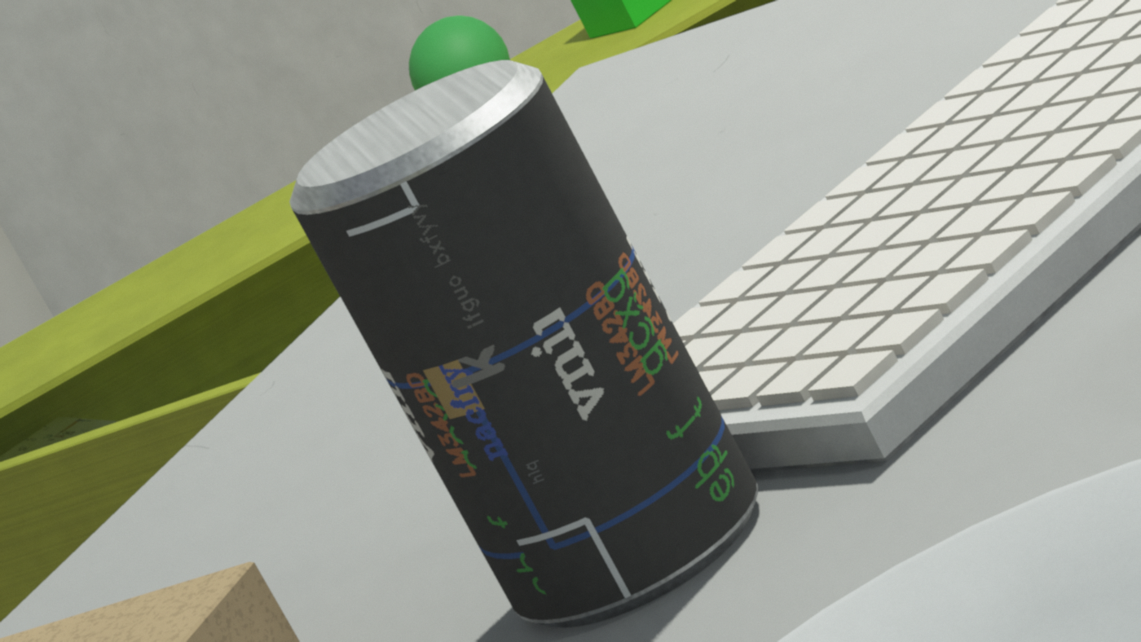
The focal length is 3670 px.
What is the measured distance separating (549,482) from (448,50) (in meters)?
1.54

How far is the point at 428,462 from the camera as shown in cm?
103.8

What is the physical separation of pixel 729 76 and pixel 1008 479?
466 millimetres

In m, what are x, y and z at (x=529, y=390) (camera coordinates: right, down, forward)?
(-0.009, 0.016, 0.838)

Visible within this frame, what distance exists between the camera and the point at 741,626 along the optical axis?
0.82m

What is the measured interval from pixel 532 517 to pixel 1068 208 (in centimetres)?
16.9

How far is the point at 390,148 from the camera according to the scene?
0.84m

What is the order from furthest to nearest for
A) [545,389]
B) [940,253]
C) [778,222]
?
[778,222] → [940,253] → [545,389]

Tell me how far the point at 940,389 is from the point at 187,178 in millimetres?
3563

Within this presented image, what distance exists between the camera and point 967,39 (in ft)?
3.82

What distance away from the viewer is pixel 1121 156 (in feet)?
3.08

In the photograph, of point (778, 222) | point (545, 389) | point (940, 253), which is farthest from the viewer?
point (778, 222)

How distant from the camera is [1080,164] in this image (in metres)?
0.94

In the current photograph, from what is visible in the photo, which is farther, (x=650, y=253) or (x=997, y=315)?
(x=650, y=253)

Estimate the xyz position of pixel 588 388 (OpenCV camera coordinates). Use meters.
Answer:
(0.004, 0.015, 0.840)

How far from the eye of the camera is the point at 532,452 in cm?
84.3

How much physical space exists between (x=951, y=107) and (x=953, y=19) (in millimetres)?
158

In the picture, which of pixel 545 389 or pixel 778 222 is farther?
pixel 778 222

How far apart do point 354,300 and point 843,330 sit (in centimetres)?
13.5

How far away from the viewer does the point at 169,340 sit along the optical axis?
2.49 metres

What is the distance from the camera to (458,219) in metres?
0.83

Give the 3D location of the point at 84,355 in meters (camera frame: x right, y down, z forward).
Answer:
(-0.309, 0.022, 2.332)

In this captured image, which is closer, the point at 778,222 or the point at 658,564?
the point at 658,564
